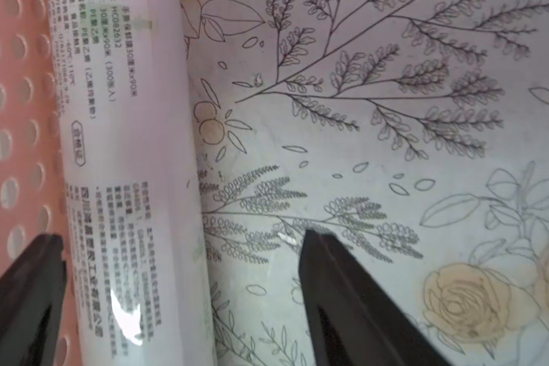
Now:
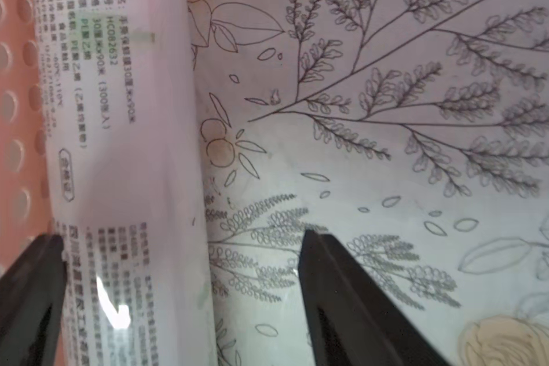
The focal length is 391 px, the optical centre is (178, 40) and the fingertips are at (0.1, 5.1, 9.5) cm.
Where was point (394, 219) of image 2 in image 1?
[364, 183]
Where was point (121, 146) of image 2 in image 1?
[125, 116]
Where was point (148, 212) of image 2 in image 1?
[148, 174]
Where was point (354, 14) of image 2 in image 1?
[324, 5]
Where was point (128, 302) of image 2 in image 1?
[132, 251]
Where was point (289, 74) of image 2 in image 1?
[270, 59]
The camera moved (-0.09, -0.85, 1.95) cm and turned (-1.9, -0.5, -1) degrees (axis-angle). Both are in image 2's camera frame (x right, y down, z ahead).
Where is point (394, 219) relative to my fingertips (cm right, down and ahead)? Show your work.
Same point in image 1: (364, 183)
Lens distortion: small
With the camera's turn undone = (364, 183) rotated by (1.9, 0.5, 1) degrees = (364, 172)
Shift in y = 172 − 219 = -47 px
Pixels from centre = 172 − 40 = 132 px
Depth = (focal length × move down − pixels from centre × move ahead) / shift = (391 × (-0.85) − 132 × 1.95) / (-47) = (-332.35 − 257.4) / (-47) = -589.75 / (-47) = 12.5 cm
Right of the camera ≈ 6.9 cm
Down from the camera ≈ 5.4 cm
Offset = (right, down, depth) − fingertips = (6.9, 5.4, 12.5) − (0.1, 5.1, 9.5) = (6.8, 0.3, 3.0) cm
Between the fingers? no
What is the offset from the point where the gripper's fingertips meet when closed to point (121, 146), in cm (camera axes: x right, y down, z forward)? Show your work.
Same point in image 1: (125, 116)
Lens distortion: small
With the camera's turn undone = (125, 116) rotated by (1.9, 0.5, 1) degrees = (128, 102)
Shift in y = 102 − 146 = -44 px
Pixels from centre = 102 − 40 = 62 px
Depth = (focal length × move down − pixels from centre × move ahead) / shift = (391 × (-0.85) − 62 × 1.95) / (-44) = (-332.35 − 120.9) / (-44) = -453.25 / (-44) = 10.3 cm
Right of the camera ≈ -1.5 cm
Down from the camera ≈ 2.6 cm
Offset = (right, down, depth) − fingertips = (-1.5, 2.6, 10.3) − (0.1, 5.1, 9.5) = (-1.6, -2.5, 0.8) cm
Between the fingers? no
